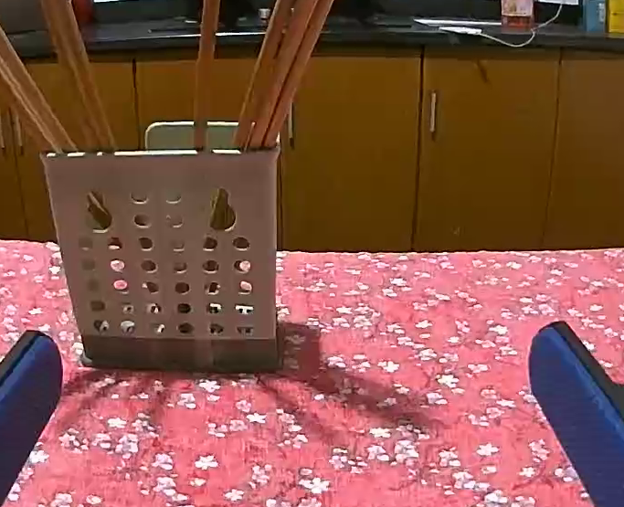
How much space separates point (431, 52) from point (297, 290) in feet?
3.67

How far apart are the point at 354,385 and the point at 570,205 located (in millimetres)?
1469

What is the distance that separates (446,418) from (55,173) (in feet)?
0.83

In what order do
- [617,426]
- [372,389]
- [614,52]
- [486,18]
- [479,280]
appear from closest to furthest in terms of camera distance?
[617,426], [372,389], [479,280], [614,52], [486,18]

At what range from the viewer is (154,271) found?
1.022ft

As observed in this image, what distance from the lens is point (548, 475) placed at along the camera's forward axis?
0.835ft

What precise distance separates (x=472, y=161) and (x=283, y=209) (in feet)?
1.76

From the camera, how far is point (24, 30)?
1698 mm

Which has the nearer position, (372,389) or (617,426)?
(617,426)

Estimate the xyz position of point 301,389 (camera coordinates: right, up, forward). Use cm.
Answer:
(-0.6, -8.1, 32.9)

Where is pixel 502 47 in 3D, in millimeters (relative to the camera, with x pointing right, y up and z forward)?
(509, 532, 1360)

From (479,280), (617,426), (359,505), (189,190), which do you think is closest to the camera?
(617,426)

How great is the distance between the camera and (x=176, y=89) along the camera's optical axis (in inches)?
53.58

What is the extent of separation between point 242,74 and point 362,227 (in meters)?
0.53

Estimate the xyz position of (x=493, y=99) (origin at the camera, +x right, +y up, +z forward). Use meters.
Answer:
(0.493, 0.404, 1.422)

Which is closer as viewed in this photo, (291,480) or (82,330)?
(291,480)

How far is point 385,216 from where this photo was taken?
5.096 ft

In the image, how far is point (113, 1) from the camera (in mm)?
1741

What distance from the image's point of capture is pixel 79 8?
5.523 feet

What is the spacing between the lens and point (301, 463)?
0.895 ft

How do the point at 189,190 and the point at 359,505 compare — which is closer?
the point at 359,505

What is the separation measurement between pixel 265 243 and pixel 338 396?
0.10 meters

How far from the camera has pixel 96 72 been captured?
1.33 m
